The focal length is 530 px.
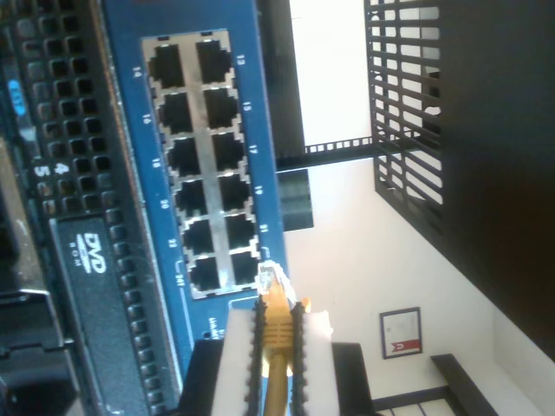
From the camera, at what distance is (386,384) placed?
424.4 cm

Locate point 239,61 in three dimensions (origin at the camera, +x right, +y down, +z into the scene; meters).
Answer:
(-0.014, -0.044, 0.164)

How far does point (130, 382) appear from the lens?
181 mm

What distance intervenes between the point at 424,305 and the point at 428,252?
53.0 centimetres

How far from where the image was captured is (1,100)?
145mm

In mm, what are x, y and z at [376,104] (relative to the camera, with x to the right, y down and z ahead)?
(103, -112, 584)

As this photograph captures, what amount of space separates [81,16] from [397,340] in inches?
167.62

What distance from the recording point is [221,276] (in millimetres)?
186

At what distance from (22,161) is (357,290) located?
360.3 cm

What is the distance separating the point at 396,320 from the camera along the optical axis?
4.04 m

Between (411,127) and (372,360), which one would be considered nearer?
(411,127)

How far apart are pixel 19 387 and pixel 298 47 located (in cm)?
275.1

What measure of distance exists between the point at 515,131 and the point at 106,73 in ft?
0.81

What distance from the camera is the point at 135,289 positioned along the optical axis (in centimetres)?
17.1

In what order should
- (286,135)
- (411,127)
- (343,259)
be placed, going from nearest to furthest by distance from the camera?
(411,127)
(286,135)
(343,259)

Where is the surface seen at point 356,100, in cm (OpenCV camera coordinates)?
(40.8, -59.2, 295.6)

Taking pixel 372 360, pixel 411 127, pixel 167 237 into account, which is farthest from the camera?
pixel 372 360

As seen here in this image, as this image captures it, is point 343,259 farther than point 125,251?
Yes

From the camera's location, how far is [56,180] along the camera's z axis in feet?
0.51

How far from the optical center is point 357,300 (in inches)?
146.14

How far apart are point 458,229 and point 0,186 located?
1.127 ft

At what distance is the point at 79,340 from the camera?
0.17m

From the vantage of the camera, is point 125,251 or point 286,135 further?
point 286,135
